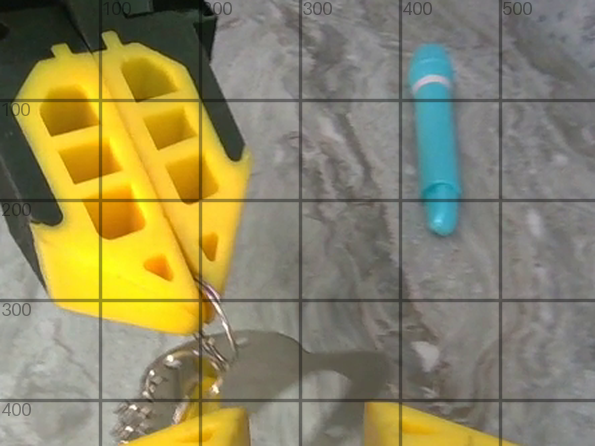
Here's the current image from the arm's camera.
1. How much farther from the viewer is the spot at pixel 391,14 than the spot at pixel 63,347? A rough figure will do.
Approximately 36 cm.
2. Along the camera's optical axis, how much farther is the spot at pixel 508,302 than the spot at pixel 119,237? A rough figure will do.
About 27 cm further away.
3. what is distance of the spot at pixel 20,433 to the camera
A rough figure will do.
26 cm from the camera.
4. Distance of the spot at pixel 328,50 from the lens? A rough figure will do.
About 57 cm.
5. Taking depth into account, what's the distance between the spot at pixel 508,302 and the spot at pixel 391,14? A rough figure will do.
It's about 43 cm.
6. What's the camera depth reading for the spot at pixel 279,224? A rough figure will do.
I'd estimate 39 cm.
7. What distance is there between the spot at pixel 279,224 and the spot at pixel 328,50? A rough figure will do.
The distance is about 27 cm.
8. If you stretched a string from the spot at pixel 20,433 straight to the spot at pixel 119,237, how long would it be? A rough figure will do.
Best guess: 21 cm.
